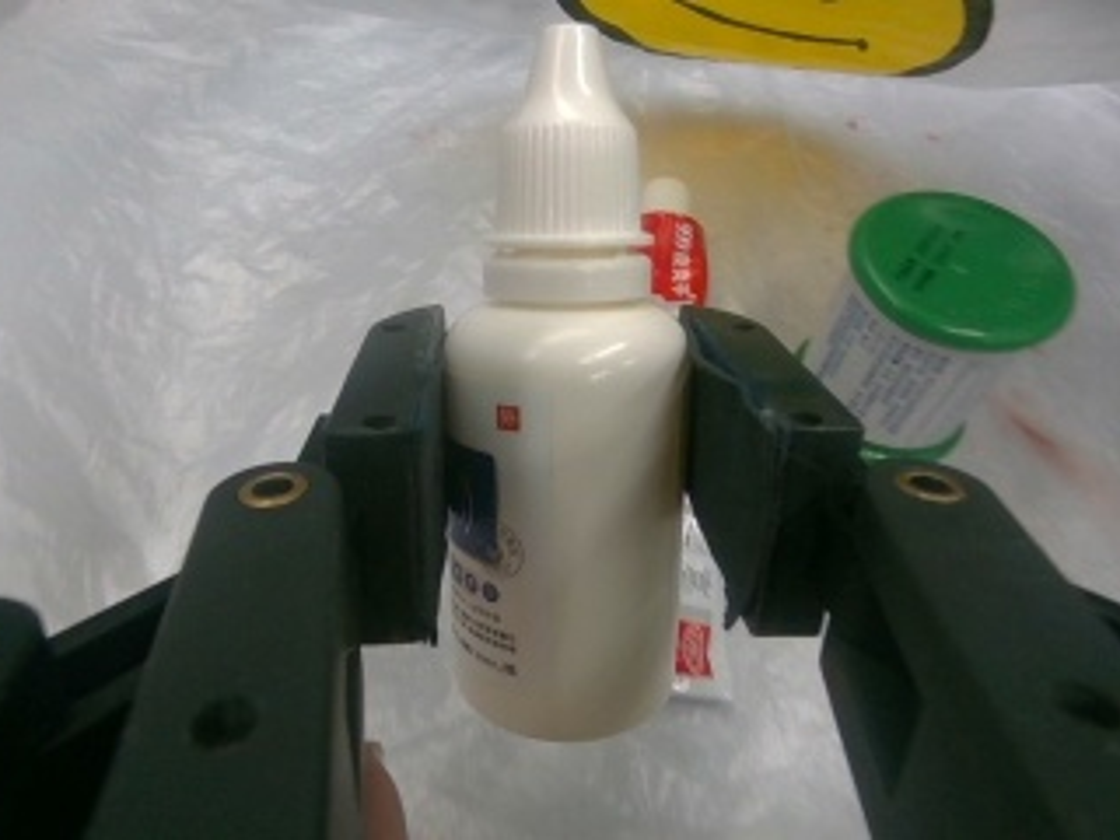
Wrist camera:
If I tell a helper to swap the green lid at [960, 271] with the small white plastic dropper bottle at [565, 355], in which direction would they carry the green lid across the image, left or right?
Left.

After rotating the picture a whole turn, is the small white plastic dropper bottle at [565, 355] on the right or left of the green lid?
Left.

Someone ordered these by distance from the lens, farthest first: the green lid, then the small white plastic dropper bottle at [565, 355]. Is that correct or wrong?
Correct.

